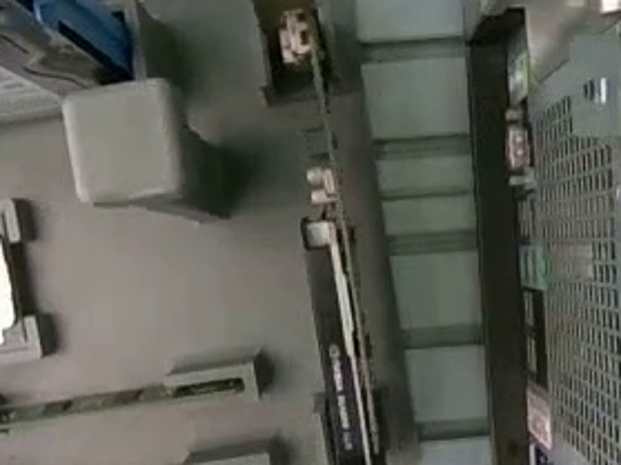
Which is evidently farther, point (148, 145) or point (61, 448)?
point (61, 448)

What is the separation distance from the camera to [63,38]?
271 mm

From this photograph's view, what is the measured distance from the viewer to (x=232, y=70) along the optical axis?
362mm

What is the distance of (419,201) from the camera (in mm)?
367

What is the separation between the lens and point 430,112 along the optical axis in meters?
0.367

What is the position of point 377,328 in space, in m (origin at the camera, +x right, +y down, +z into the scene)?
(0.028, 0.040, 0.360)

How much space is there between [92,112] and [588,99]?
122mm

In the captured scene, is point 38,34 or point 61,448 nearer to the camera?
point 38,34

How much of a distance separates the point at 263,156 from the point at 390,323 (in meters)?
0.086

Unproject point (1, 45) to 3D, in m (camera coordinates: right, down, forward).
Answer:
(-0.084, -0.050, 0.248)

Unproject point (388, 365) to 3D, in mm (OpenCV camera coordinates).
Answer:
(32, 56, 360)

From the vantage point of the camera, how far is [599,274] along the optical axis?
238 millimetres

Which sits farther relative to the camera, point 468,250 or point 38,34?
point 468,250

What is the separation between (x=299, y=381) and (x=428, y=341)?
5.7 centimetres

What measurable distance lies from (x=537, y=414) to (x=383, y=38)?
0.540 feet

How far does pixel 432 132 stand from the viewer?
0.367 metres

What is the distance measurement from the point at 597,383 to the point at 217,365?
0.522ft

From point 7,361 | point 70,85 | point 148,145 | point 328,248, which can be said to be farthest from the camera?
point 7,361

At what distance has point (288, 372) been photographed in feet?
1.170

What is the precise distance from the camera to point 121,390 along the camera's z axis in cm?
36.0

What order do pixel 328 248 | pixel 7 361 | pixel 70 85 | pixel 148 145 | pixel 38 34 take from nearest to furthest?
pixel 148 145, pixel 38 34, pixel 328 248, pixel 70 85, pixel 7 361

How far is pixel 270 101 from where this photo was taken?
35.2cm

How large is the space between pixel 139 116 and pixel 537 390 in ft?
0.614
